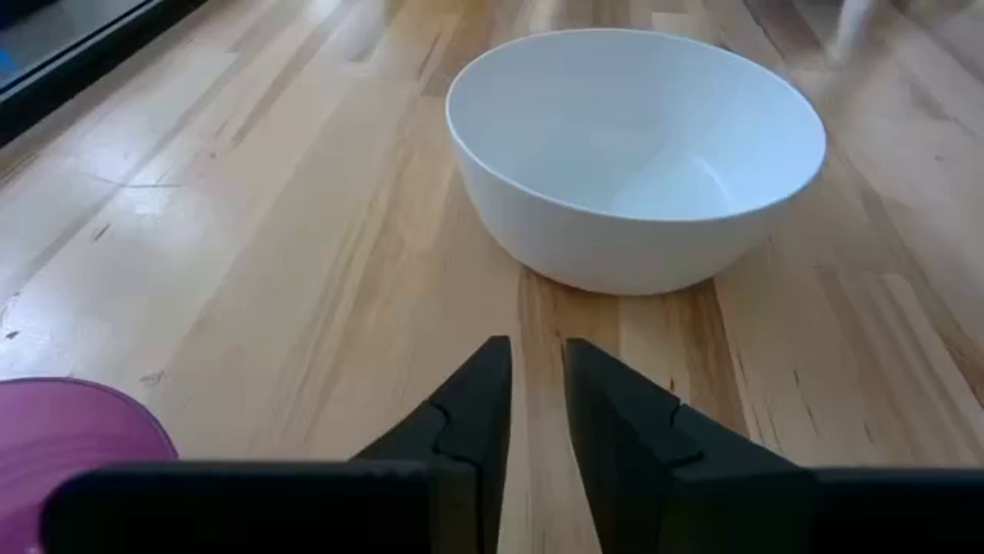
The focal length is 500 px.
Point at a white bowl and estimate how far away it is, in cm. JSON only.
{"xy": [640, 145], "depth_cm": 27.3}
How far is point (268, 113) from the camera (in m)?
0.32
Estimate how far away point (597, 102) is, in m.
0.28
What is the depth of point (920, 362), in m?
0.19
